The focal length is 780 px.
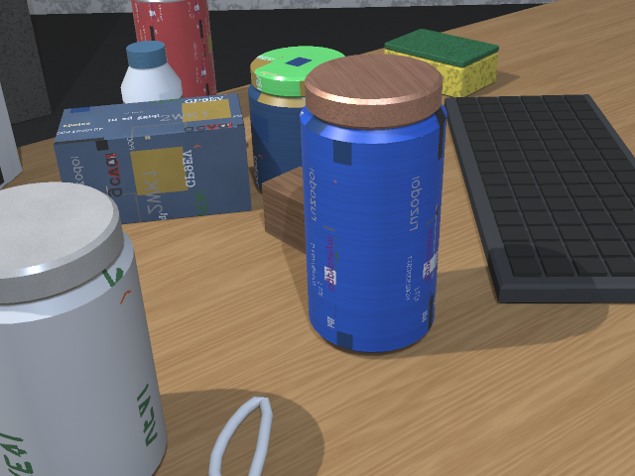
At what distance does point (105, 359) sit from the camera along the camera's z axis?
311 millimetres

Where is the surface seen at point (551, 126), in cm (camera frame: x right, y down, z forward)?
(19.2, -9.2, 65.2)

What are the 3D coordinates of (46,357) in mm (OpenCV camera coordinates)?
(-104, 46, 295)

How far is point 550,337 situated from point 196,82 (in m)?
0.39

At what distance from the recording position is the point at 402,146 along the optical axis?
368mm

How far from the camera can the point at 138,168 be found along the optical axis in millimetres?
548

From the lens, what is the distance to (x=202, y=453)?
0.38m

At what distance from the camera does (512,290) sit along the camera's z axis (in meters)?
0.47

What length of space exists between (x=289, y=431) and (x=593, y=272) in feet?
0.69

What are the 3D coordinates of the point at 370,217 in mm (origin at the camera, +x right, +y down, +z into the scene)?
(26, -10, 386)

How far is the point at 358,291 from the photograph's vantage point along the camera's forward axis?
411 mm

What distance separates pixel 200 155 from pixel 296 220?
8.8cm

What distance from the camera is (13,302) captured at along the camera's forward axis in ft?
0.93

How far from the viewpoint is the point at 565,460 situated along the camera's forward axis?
0.37 m

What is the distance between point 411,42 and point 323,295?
435mm

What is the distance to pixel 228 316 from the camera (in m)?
0.47
